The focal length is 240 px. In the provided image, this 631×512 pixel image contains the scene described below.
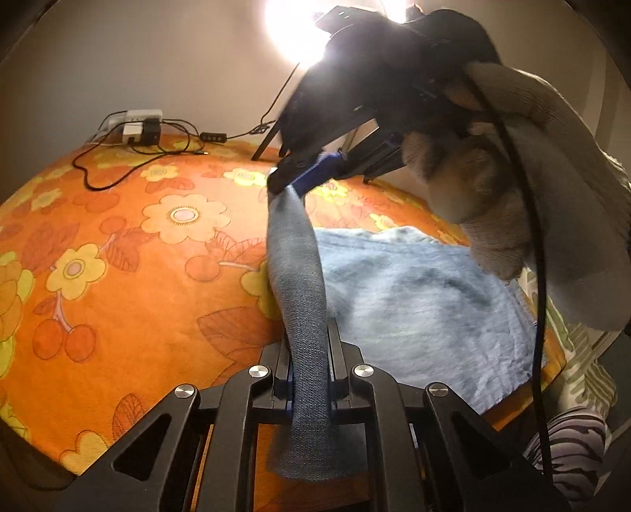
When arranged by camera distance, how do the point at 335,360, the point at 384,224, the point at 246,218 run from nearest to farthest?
the point at 335,360 < the point at 246,218 < the point at 384,224

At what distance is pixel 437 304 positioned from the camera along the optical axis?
0.220 metres

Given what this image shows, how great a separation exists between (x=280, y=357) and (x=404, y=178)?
67.5 centimetres

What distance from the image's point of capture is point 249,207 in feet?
0.914

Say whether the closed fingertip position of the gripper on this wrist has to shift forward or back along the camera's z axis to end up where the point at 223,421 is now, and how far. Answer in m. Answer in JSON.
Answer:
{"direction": "back", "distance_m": 0.078}

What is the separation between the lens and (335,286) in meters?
0.205

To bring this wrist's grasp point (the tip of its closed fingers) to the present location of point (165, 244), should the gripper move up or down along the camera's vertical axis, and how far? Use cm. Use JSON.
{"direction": "up", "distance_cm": 5.2}

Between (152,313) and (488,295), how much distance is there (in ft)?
1.190

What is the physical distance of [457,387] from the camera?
14.7 centimetres

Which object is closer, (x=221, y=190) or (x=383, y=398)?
(x=383, y=398)

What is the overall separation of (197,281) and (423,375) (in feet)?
0.610

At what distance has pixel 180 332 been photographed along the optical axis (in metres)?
0.134

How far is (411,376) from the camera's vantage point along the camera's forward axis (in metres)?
0.153

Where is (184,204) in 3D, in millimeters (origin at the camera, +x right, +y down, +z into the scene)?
(-145, -67, 243)

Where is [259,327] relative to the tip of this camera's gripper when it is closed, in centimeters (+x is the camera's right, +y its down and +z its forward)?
(-3.5, 0.9, 2.7)

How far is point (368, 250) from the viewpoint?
0.853ft

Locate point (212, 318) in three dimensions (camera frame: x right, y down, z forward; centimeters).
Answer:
(-6.7, 3.7, 15.2)

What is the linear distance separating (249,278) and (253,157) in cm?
32.0

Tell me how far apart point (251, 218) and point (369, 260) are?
135 millimetres

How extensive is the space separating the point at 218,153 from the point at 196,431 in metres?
0.459

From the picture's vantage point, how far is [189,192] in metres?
0.266

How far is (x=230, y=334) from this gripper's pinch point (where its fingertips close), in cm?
5.7

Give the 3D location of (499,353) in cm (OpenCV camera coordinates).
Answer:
(19.7, 9.5, 18.5)

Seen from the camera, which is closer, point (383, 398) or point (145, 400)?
point (383, 398)

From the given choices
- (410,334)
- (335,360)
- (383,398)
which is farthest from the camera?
(410,334)

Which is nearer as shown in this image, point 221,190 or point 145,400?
point 145,400

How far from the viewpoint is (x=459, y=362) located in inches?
6.64
